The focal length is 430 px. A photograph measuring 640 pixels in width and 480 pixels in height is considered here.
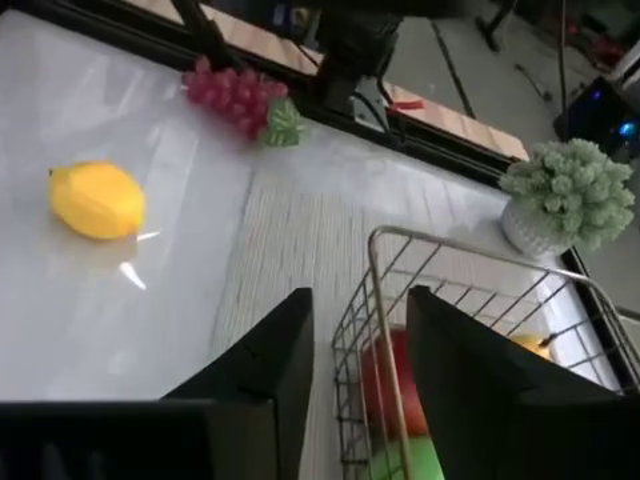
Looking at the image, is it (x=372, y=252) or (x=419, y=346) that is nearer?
(x=419, y=346)

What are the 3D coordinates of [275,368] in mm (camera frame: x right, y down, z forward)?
(-7, 20, 66)

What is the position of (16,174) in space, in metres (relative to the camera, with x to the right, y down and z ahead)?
(-0.233, -0.051, 0.334)

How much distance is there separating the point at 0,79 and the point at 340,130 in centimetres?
35.1

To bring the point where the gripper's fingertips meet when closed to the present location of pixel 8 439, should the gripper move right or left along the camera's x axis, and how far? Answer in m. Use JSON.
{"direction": "left", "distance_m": 0.038}

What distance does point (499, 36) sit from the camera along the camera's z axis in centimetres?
398.3

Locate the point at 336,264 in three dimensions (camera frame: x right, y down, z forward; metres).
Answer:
(0.016, 0.023, 0.410)

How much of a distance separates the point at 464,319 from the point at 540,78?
14.529 ft

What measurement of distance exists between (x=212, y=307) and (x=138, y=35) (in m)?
0.33

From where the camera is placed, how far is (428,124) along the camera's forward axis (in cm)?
62.8

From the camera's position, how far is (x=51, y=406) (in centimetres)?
3.5

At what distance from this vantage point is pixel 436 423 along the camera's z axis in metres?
0.09

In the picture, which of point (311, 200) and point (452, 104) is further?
point (452, 104)

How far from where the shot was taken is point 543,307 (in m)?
0.50

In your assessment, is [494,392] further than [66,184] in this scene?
No

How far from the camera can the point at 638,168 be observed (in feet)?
10.60

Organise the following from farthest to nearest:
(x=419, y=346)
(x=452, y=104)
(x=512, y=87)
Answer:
1. (x=512, y=87)
2. (x=452, y=104)
3. (x=419, y=346)

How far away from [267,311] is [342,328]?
6.6cm

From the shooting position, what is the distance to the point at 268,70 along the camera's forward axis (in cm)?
53.8

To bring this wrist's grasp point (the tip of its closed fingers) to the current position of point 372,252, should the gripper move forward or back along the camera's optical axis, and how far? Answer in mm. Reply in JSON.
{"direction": "forward", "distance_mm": 149}

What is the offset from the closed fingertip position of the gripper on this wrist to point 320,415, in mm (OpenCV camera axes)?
(-12, 109, 205)

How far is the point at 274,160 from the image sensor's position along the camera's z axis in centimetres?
46.4

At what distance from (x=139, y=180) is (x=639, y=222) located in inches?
130.88

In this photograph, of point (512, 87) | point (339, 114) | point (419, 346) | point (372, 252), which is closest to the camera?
point (419, 346)

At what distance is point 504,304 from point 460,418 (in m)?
0.44

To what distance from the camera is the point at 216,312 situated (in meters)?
0.33

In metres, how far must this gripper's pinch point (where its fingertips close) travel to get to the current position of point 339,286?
0.29
